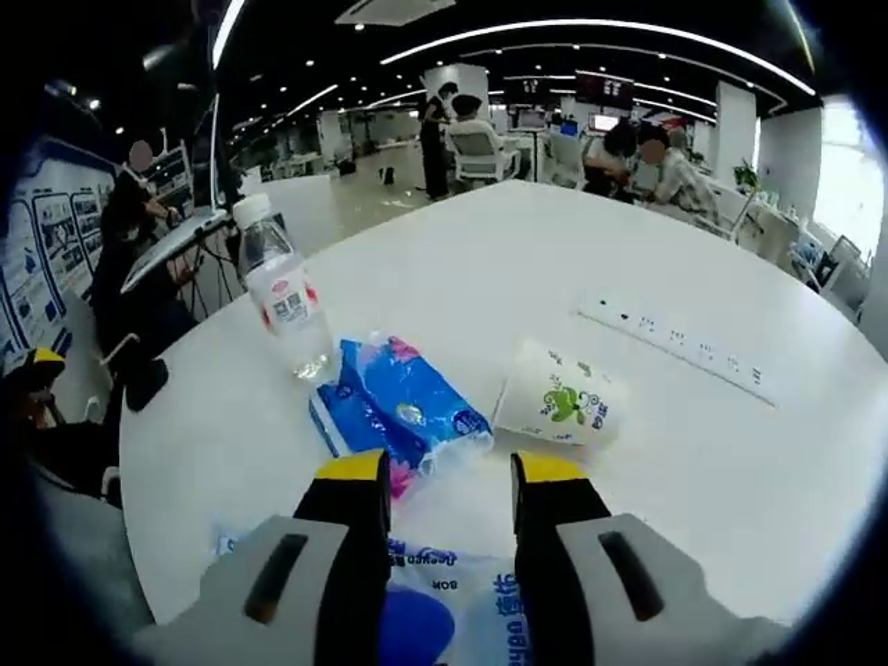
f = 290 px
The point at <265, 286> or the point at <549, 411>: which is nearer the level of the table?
point at <549, 411>
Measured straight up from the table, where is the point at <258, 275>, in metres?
0.118
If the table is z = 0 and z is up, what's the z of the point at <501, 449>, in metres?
0.000
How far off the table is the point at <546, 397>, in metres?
0.055
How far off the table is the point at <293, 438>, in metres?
0.000
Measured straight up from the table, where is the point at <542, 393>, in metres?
0.056
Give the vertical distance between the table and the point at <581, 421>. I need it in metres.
0.045
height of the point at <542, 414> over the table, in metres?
0.045
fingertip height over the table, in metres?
0.074
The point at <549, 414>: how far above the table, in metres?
0.046
